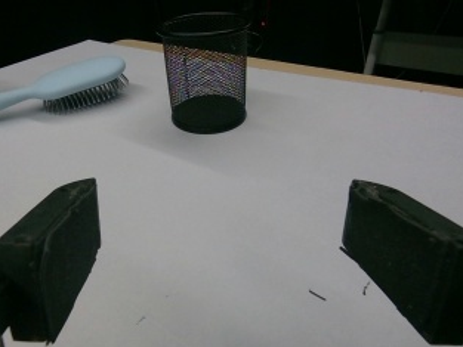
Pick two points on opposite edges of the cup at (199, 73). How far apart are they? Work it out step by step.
Physical size ~ 7.7 cm
Edge pixels: (166, 73), (246, 73)
Size in the image = 246 - 166 = 80 px
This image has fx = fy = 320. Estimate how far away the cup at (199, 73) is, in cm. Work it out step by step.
Depth = focal length * physical size / size in the image = 320 * 7.7 / 80 = 30.8 cm
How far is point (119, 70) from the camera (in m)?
0.391
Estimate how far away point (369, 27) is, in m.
1.613
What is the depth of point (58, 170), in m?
0.297
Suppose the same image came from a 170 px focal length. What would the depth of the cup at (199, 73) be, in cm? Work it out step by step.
Depth = focal length * physical size / size in the image = 170 * 7.7 / 80 = 16.4 cm
